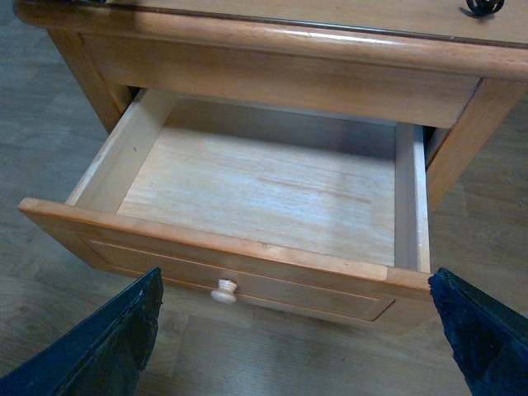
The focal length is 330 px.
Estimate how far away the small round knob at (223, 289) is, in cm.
30.3
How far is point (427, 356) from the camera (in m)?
0.580
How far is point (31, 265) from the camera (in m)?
0.678
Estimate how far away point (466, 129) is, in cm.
31.2
